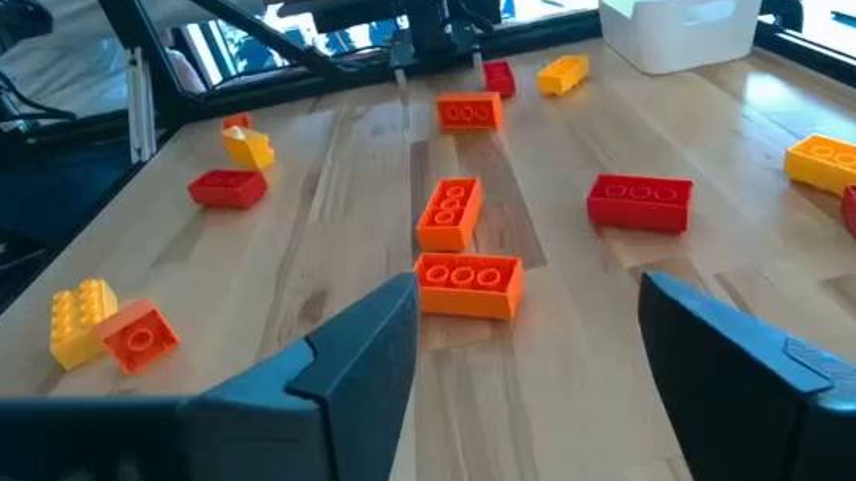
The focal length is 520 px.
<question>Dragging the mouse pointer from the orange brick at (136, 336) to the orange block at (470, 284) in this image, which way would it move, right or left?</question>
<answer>right</answer>
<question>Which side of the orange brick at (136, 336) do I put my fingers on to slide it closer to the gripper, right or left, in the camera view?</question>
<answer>left</answer>
